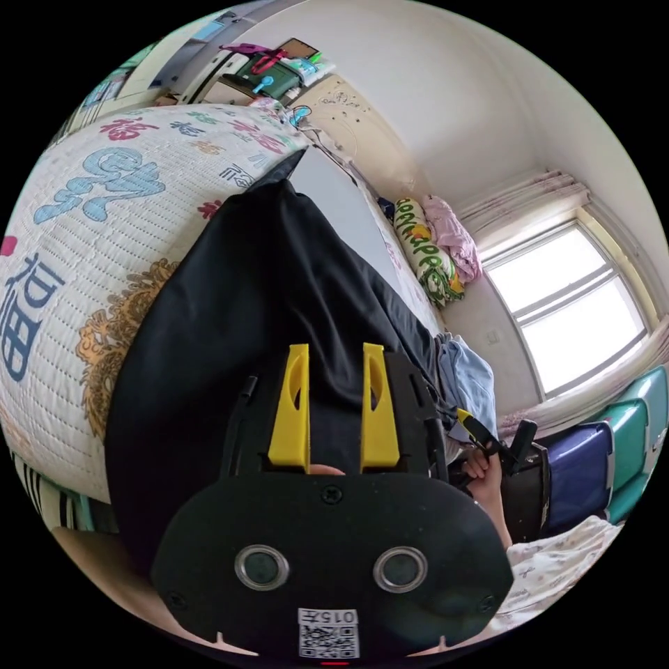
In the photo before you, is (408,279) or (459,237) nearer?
(408,279)

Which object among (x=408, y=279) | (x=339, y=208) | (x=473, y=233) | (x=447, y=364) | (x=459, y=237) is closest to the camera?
(x=339, y=208)

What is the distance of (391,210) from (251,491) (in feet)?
9.237

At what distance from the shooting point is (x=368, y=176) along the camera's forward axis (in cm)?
209.1

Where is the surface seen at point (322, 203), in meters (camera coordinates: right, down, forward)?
(-0.046, -0.441, 0.541)

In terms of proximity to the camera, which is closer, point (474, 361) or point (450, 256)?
point (474, 361)

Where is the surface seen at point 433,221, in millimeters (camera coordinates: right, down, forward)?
(1063, -1308, 1756)

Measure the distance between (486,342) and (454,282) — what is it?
0.722 m

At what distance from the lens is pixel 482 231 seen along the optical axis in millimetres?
1921

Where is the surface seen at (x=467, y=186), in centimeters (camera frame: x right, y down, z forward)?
(209.4, -246.2, 209.9)

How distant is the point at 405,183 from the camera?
2179 mm

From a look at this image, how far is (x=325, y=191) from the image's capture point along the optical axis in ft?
2.094

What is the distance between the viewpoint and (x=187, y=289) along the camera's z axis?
16.7 centimetres

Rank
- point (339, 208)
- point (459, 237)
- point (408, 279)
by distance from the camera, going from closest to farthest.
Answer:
point (339, 208) → point (408, 279) → point (459, 237)

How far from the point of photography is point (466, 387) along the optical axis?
0.783 metres

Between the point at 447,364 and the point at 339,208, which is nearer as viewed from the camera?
the point at 339,208

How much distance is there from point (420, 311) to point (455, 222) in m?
1.394

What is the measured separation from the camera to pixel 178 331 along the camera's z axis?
15.0 centimetres

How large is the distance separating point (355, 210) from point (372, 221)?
0.754 ft

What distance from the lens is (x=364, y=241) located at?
69.2cm

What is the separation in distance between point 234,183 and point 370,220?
902 millimetres

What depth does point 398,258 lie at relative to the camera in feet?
4.237

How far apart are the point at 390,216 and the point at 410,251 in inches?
31.70
